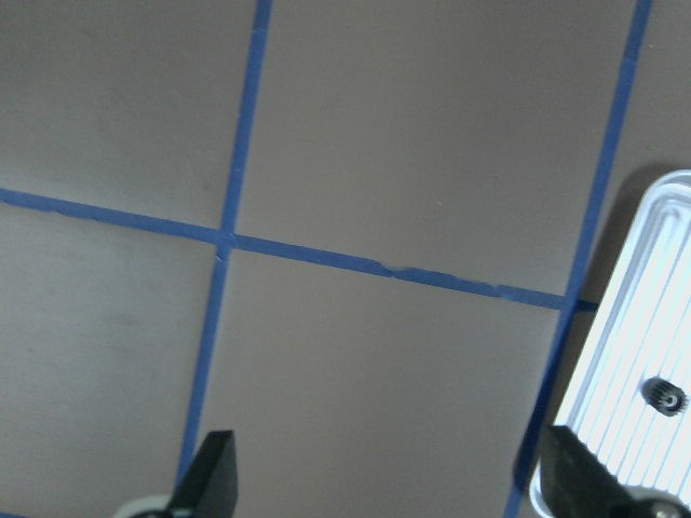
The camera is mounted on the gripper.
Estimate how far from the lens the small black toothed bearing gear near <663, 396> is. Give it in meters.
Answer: 0.341 metres
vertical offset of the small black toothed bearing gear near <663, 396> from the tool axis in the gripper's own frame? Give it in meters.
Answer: 0.056 metres down
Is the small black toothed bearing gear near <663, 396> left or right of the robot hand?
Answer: right
